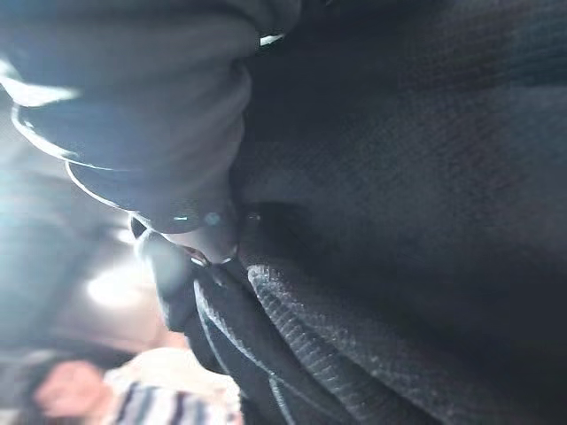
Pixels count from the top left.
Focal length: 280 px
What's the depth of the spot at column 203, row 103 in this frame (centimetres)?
7.0
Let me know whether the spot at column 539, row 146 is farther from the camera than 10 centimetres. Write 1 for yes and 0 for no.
0
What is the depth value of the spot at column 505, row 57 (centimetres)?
6.7
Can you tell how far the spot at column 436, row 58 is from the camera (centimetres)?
7.4
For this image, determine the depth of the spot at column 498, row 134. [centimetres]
7.2
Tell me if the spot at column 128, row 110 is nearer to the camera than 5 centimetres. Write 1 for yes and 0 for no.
0
